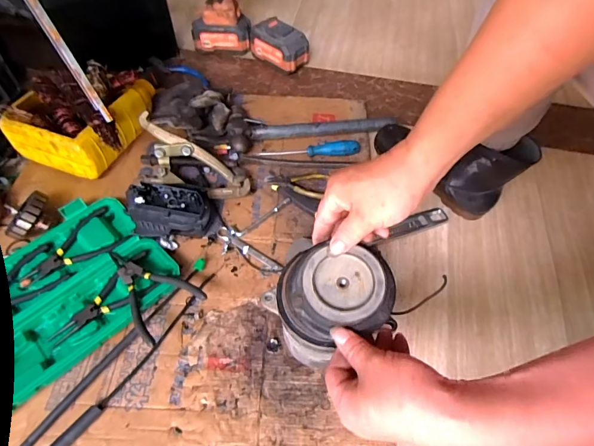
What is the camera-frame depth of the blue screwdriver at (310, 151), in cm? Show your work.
Edges: (256, 156), (360, 144)
Physical span parallel to the image plane ≈ 19.8 cm
Span in the image = √((360 − 256)² + (156 − 144)²) = 105 px
Focal length ≈ 380 px
Depth = focal length × physical span / span in the image = 380 × 19.8 / 105 = 71.7 cm
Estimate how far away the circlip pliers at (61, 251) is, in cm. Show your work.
Edges: (20, 281), (106, 220)
Physical span parallel to the image plane ≈ 16.3 cm
Span in the image = √((106 − 20)² + (281 − 220)²) = 105 px
Depth = focal length × physical span / span in the image = 380 × 16.3 / 105 = 59.0 cm
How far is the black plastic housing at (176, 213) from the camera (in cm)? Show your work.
Edges: (128, 212), (214, 212)
Physical span parallel to the image plane ≈ 13.5 cm
Span in the image = 214 − 128 = 86 px
Depth = focal length × physical span / span in the image = 380 × 13.5 / 86 = 59.7 cm
